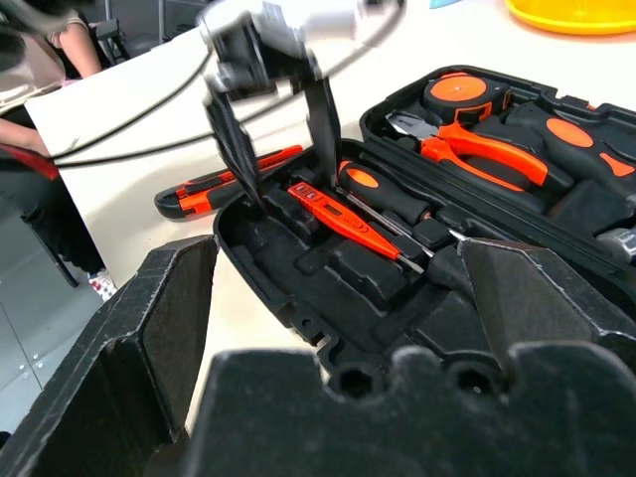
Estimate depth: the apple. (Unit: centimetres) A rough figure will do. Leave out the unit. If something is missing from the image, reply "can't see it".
can't see it
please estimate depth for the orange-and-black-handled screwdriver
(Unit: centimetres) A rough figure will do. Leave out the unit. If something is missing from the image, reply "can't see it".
27
